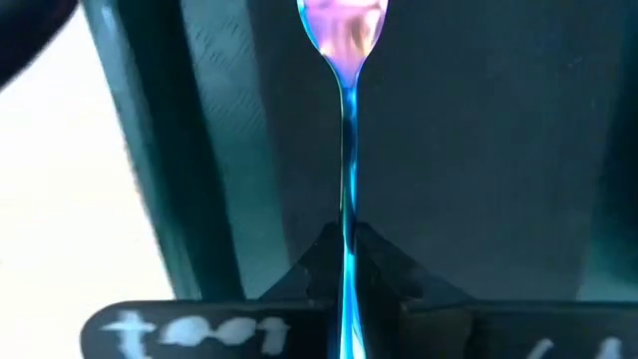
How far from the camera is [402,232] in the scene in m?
0.140

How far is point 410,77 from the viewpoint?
4.66 inches

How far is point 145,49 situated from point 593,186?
17.8cm

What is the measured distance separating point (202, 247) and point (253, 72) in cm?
7.1

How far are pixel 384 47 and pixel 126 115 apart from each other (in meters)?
0.090

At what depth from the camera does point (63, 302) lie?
0.159 metres

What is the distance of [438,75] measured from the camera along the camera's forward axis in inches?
4.66

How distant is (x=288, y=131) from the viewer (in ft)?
0.408

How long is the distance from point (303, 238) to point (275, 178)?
0.030m

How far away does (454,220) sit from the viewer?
0.139 meters

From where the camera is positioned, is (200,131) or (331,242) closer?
(331,242)

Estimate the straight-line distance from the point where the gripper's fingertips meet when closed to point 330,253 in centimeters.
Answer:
3.0

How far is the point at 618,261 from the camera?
14.5 centimetres

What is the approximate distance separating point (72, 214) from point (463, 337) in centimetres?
16.3

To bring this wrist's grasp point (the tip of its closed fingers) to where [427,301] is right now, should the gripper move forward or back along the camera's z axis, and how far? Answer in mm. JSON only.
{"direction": "back", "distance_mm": 51}

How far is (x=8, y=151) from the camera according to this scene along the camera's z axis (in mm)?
131

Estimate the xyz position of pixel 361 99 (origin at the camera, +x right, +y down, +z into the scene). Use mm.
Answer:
(15, -31, 120)

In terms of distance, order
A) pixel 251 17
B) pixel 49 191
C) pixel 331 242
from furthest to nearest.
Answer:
pixel 49 191 > pixel 251 17 > pixel 331 242

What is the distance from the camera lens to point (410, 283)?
0.066 m

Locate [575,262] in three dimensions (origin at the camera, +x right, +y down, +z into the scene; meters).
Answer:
(0.117, 0.037, 0.147)

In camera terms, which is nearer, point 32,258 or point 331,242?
point 331,242

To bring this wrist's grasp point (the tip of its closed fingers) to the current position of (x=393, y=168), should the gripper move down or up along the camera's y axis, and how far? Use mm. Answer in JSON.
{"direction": "up", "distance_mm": 25}

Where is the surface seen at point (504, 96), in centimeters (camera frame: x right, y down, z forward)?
(6.9, -3.3, 12.1)

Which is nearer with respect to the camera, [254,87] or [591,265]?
[254,87]

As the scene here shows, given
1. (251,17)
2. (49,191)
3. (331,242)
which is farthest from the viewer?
(49,191)

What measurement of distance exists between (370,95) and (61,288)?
0.564 feet

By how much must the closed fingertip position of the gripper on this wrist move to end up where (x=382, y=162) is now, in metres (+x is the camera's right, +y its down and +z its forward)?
(0.014, -0.027, 0.020)
